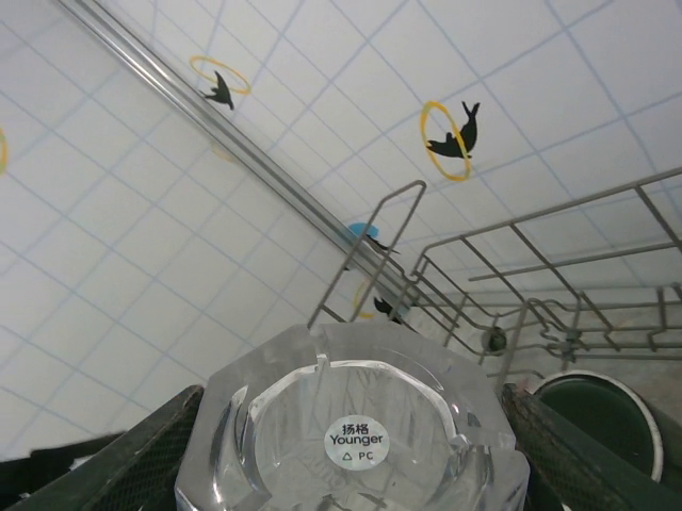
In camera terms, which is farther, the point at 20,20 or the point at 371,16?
the point at 20,20

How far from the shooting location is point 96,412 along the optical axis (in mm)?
578

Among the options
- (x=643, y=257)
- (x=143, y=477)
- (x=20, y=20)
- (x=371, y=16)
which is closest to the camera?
(x=143, y=477)

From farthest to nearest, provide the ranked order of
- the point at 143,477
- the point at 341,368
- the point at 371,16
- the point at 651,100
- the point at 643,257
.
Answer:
1. the point at 643,257
2. the point at 371,16
3. the point at 651,100
4. the point at 341,368
5. the point at 143,477

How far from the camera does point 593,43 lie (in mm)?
294

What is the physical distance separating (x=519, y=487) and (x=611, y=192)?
1.267 ft

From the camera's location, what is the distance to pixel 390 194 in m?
0.587

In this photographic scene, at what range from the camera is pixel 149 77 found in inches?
24.59

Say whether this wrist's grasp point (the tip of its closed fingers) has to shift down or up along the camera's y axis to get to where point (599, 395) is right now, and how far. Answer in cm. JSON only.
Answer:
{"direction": "down", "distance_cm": 4.6}

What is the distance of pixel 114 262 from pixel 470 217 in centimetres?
50.5

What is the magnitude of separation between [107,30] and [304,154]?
337 mm

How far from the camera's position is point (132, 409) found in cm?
59.8

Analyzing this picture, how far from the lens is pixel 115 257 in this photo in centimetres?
60.5

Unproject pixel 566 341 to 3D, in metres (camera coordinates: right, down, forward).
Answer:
(0.223, 0.086, 0.417)

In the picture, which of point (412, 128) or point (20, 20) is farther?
point (20, 20)

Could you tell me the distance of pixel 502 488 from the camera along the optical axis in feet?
0.240

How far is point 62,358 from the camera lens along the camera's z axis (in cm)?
56.5

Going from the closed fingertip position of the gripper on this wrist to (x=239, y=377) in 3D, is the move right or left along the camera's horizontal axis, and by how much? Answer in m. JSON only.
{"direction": "left", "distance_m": 0.025}

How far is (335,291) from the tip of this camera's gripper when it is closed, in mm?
668

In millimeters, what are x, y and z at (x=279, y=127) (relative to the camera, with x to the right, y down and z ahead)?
(-95, -187, 605)

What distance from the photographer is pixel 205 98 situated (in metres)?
0.651

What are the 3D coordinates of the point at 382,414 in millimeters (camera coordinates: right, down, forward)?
(8, 33, 86)

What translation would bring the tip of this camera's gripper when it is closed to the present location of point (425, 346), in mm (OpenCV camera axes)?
(17, -14, 2)

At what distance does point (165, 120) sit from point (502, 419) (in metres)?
0.694

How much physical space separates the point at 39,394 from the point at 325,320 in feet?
1.402

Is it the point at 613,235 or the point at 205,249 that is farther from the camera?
the point at 205,249

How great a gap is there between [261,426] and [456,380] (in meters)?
0.042
